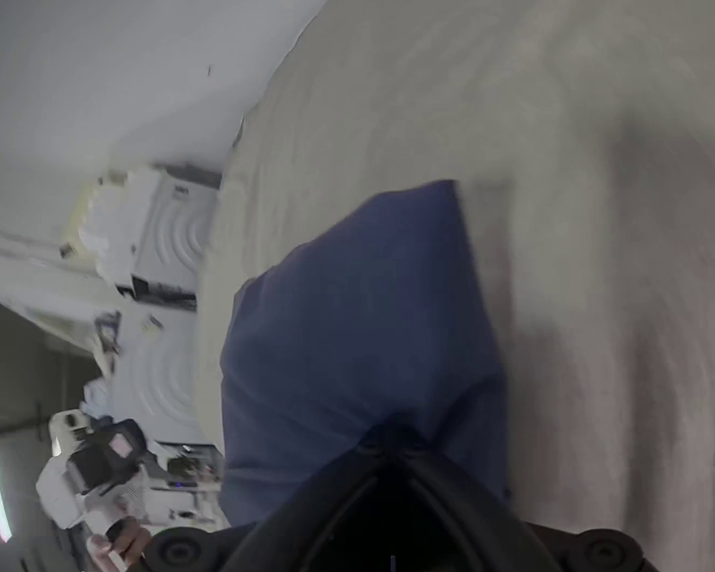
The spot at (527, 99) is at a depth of 9 cm.
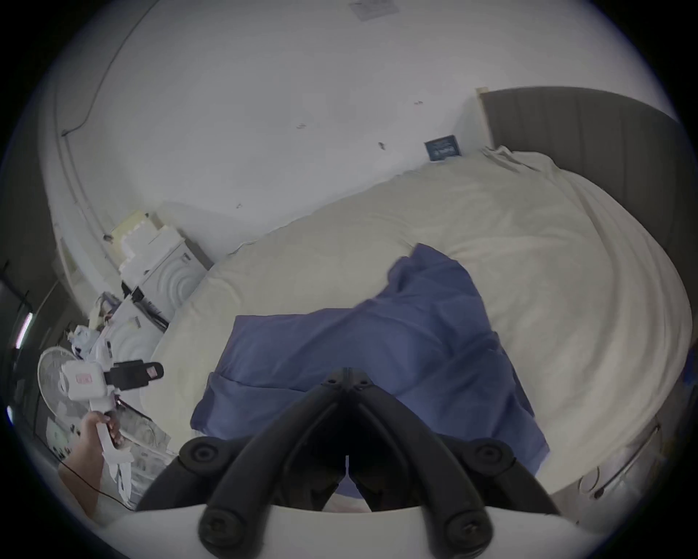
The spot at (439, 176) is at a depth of 70 cm.
